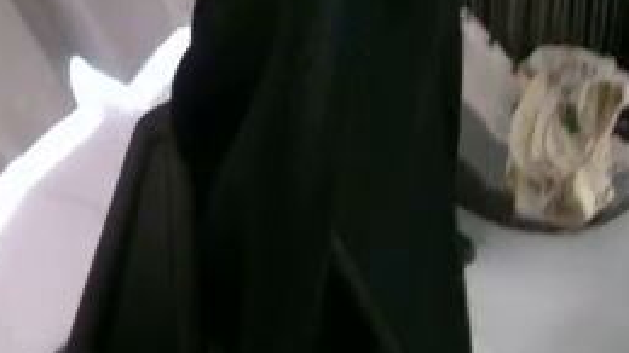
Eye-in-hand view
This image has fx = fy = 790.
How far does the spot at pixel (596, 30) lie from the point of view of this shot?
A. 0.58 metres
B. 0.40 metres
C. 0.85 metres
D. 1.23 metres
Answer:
D. 1.23 metres
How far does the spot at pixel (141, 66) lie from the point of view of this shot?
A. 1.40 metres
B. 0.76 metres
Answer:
A. 1.40 metres
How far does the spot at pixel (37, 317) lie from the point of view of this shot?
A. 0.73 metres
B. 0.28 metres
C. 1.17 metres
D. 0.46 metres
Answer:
C. 1.17 metres
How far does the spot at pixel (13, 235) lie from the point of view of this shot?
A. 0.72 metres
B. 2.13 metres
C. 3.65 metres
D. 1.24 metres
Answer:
D. 1.24 metres
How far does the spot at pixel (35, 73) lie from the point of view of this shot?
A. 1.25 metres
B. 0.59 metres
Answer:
A. 1.25 metres
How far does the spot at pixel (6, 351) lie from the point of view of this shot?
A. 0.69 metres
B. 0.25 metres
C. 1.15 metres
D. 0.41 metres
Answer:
C. 1.15 metres
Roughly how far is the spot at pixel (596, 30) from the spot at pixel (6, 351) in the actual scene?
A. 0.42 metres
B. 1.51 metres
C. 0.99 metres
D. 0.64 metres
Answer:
C. 0.99 metres
